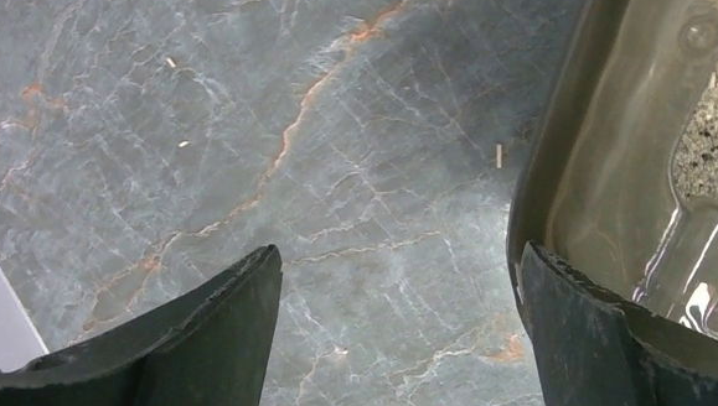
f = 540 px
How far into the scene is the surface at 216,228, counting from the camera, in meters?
0.264

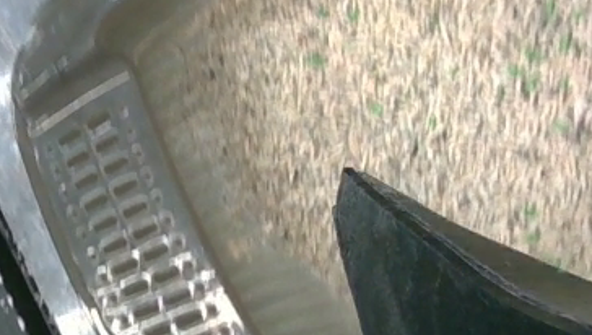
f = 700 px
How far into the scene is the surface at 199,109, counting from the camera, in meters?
0.345

